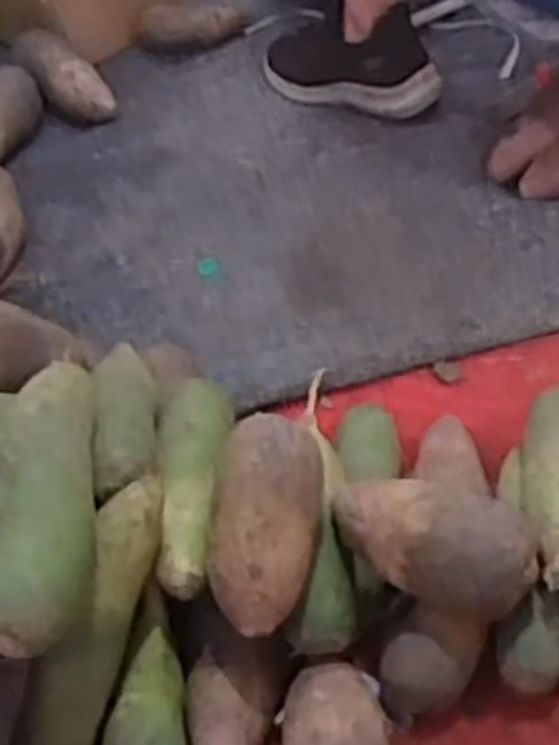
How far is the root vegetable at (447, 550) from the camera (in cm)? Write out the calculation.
Edges: (334, 515), (538, 570)
Real size: about 13.3 cm
Apparent size = sqrt((538 - 334)^2 + (570 - 515)^2) = 211 px
Focal length: about 1060 px
Distance = focal length * real size / apparent size = 1060 * 13.3 / 211 = 66.8 cm
